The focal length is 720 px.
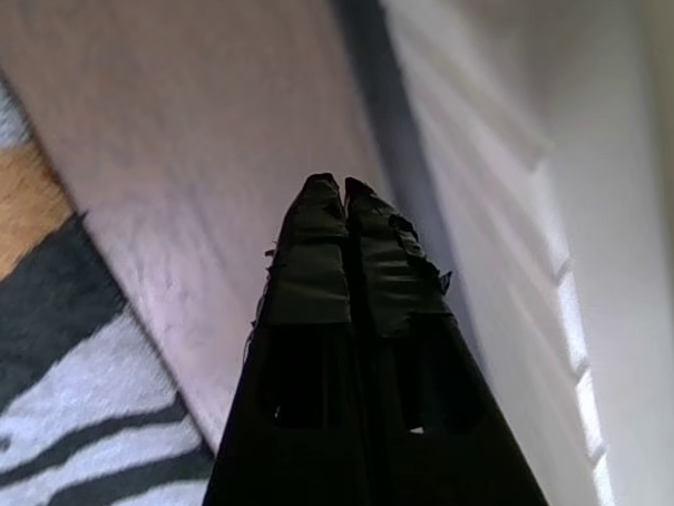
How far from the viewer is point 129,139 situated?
1.696 ft

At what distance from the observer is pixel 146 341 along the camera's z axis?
0.597 m

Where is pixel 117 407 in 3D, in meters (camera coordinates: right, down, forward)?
(-0.196, 0.137, 0.623)

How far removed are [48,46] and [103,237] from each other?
150mm

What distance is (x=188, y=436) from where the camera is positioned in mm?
648

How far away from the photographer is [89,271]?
56.0 cm

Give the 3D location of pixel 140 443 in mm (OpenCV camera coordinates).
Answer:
(-181, 174, 643)

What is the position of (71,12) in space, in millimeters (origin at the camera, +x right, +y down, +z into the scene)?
(-182, -164, 471)

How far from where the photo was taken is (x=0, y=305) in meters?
0.559

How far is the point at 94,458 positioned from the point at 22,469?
0.218 ft

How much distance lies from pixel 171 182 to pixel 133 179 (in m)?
0.029

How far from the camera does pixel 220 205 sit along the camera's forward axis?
0.550 meters

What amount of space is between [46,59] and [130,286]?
189mm

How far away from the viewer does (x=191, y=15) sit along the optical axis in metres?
0.483

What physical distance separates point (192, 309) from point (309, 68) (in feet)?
0.722

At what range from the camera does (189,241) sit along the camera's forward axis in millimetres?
561

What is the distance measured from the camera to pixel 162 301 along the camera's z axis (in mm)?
583

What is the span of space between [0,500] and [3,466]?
4.4cm
